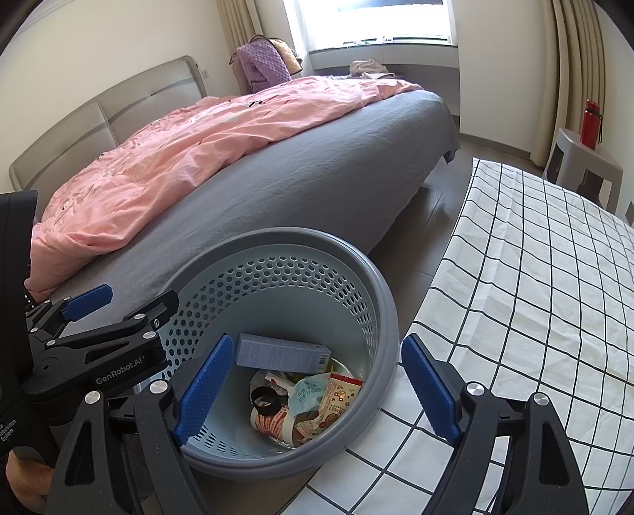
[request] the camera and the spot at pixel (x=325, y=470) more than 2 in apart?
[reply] Yes
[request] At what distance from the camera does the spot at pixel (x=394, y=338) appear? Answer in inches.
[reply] Approx. 7 in
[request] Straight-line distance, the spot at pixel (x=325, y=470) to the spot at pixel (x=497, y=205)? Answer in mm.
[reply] Approx. 365 mm
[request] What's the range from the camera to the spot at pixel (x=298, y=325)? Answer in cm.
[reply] Approx. 39 cm
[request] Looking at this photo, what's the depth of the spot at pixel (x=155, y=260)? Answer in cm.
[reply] Approx. 30 cm
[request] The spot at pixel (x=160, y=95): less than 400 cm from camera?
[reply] Yes
